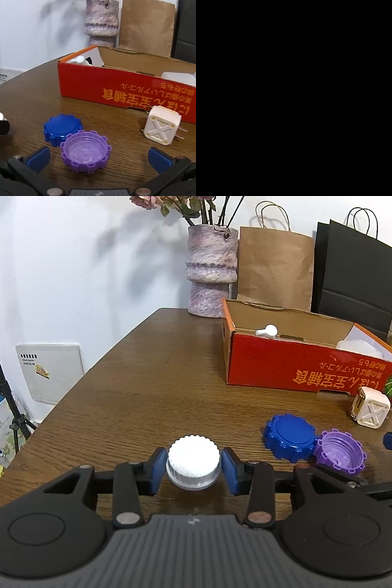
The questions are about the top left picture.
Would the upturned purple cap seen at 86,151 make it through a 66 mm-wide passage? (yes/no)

Yes.

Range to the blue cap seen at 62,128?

18.6 cm.

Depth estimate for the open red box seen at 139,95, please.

23.9 cm.

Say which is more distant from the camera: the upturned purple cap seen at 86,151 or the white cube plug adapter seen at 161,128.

The white cube plug adapter.

